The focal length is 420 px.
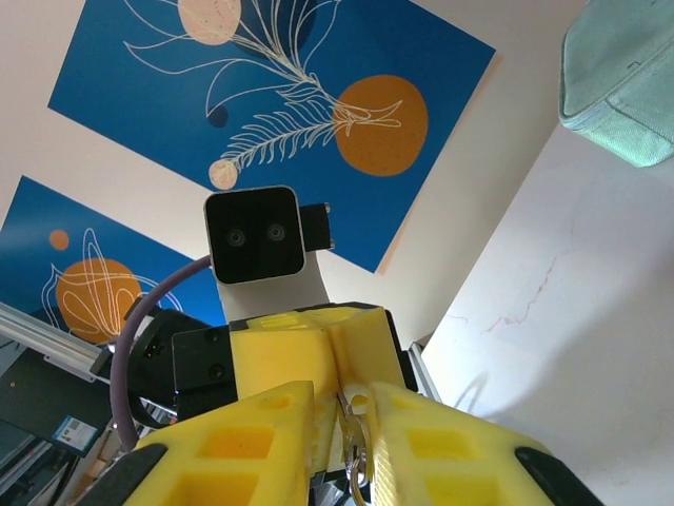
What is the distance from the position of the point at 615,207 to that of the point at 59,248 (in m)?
0.83

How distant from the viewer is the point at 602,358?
1.116 ft

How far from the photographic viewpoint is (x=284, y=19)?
0.66 meters

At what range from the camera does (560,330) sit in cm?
40.4

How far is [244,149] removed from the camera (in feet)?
2.27

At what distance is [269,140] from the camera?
690mm

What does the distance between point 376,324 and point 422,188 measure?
0.61 meters

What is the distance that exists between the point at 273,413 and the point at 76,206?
0.78 metres

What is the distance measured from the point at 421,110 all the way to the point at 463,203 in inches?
6.71

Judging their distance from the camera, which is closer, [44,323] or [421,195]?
[421,195]

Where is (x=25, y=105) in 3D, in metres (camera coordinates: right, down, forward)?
(-0.515, -0.245, 0.682)

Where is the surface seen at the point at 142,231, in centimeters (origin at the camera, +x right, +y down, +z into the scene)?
(-33.6, -3.8, 72.0)

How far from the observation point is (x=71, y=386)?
828 millimetres

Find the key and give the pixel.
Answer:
[355,444]

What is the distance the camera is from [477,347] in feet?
1.76

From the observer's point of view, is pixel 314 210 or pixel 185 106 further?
pixel 185 106

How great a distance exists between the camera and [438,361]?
0.63 metres

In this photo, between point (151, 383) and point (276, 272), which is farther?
point (151, 383)
